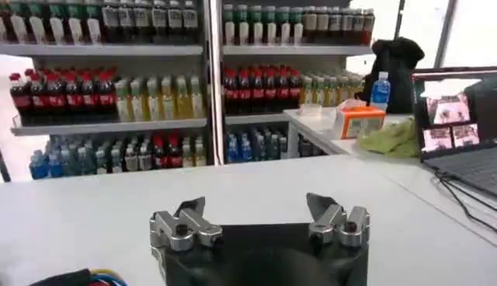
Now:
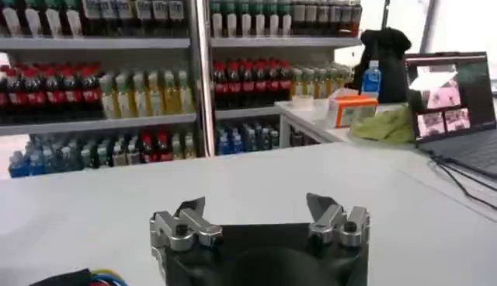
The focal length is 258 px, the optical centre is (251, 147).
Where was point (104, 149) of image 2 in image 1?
[117, 151]
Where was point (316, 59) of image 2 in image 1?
[327, 67]
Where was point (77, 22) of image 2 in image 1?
[96, 29]
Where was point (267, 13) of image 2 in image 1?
[279, 22]
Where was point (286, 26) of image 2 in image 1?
[298, 34]
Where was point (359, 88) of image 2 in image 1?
[367, 100]
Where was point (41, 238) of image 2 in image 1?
[55, 239]
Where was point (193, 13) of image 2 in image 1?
[207, 21]
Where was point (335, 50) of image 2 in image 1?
[347, 58]
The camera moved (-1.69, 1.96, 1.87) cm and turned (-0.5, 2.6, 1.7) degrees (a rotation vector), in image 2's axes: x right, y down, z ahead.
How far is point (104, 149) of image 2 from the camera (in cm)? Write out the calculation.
Match in image 1: (117, 151)
Lens distortion: small
Corrected for the turn = (117, 151) rotated by (0.5, -2.6, -1.7) degrees = (102, 153)
Disparity in y = 153 − 149 = 4 px, too small to triangulate
Depth ≈ 128.3 cm
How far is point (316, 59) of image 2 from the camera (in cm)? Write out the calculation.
Match in image 1: (327, 67)
Lens distortion: small
Corrected for the turn = (327, 67) rotated by (0.5, -2.6, -1.7) degrees = (312, 63)
Disparity in x = 312 − 316 = -4 px, too small to triangulate
Depth ≈ 177.6 cm
